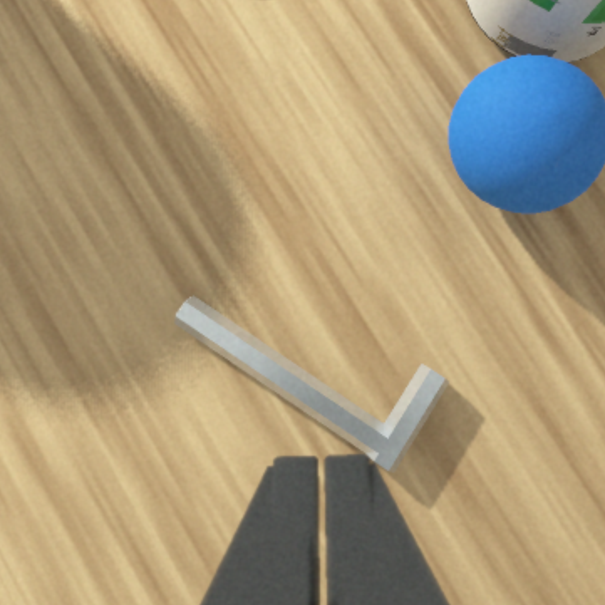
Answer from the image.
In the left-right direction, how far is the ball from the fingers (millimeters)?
right by 52
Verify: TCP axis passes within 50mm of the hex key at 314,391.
yep
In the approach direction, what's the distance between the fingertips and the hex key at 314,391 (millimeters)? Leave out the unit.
74
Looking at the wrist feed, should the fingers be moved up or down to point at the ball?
up
